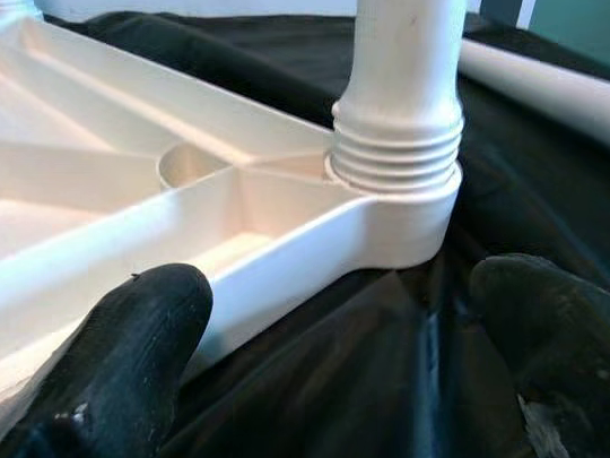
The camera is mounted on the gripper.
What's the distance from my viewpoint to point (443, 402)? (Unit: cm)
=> 11.7 cm.
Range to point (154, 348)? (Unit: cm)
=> 7.1 cm.
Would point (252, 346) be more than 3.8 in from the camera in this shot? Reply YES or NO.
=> YES.
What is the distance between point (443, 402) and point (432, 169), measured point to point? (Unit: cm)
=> 7.5 cm.
